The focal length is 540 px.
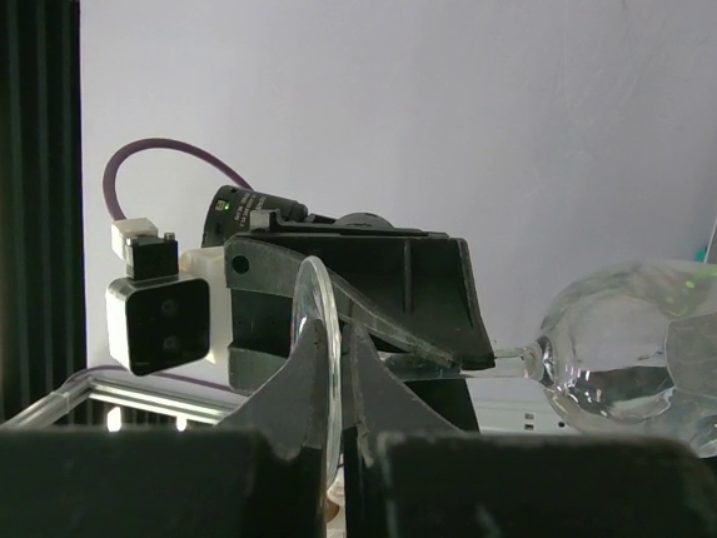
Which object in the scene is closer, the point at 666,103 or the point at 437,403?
the point at 437,403

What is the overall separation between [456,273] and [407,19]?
63.7 cm

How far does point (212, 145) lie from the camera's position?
0.835 metres

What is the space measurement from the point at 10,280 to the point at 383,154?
2019mm

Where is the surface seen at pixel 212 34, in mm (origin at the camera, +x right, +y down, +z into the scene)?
(-218, -349, 794)

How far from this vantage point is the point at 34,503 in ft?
0.102

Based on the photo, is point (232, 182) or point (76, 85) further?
point (76, 85)

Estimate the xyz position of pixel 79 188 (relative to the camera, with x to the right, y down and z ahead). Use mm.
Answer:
(-1312, -379, 2494)

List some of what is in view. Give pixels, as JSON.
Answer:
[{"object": "bowl", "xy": [697, 354]}]

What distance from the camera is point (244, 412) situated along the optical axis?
0.084 meters

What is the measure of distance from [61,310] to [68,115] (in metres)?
0.899

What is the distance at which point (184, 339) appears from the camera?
25.2 centimetres

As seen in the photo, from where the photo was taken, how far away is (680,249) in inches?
30.11

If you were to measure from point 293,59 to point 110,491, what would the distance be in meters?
0.822

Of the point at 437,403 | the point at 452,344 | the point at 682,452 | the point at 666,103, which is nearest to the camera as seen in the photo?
the point at 682,452

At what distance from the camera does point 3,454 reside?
0.033 m

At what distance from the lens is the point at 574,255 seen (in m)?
0.790

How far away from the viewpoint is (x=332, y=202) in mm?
827
